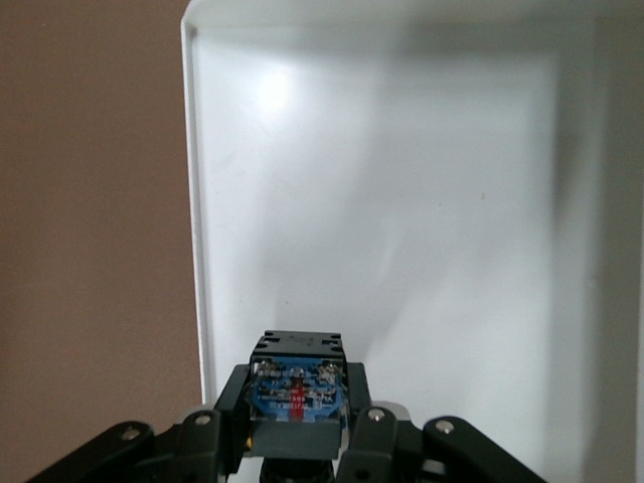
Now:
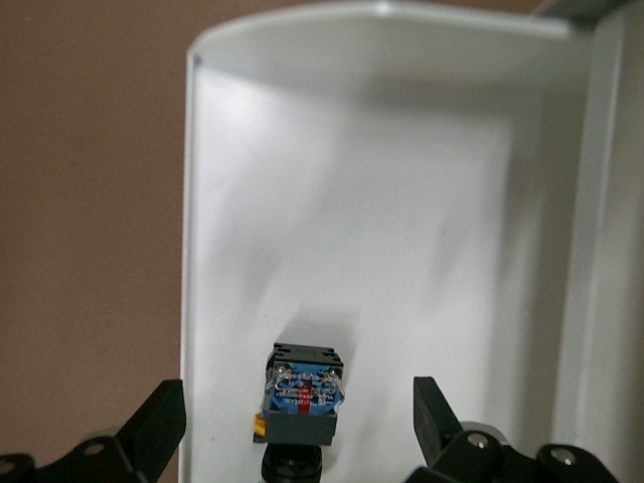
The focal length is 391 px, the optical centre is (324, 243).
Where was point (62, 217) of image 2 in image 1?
[90, 217]
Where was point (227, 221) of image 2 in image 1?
[238, 202]
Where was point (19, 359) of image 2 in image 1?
[62, 359]
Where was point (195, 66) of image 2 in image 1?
[191, 38]
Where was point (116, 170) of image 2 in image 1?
[137, 166]
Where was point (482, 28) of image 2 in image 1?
out of view
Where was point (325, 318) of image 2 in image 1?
[352, 302]
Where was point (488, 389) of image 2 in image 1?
[551, 377]
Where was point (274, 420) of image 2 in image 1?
moved
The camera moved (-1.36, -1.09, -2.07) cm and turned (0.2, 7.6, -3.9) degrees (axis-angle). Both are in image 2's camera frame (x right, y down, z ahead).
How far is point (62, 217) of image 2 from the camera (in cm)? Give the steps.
Match in image 1: (90, 217)
Lens distortion: small
With the camera's turn undone = (90, 217) rotated by (-0.2, -7.6, 3.9) degrees = (16, 197)
Shift in x = 16 - 62 = -46 px
Pixels from centre = 16 - 324 = -308 px
Depth = (focal length × move right - pixels from centre × move ahead) / shift = (391 × (-1.36) - (-308) × (-2.07)) / (-46) = (-531.76 - 637.56) / (-46) = -1169.32 / (-46) = 25.4 cm
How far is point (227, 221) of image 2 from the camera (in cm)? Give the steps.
Match in image 1: (238, 202)
Lens distortion: small
With the camera's turn undone = (238, 202) rotated by (-0.2, -7.6, 3.9) degrees = (185, 194)
Shift in x = 185 - 227 = -42 px
Pixels from centre = 185 - 324 = -139 px
Depth = (focal length × move right - pixels from centre × move ahead) / shift = (391 × (-1.36) - (-139) × (-2.07)) / (-42) = (-531.76 - 287.73) / (-42) = -819.49 / (-42) = 19.5 cm
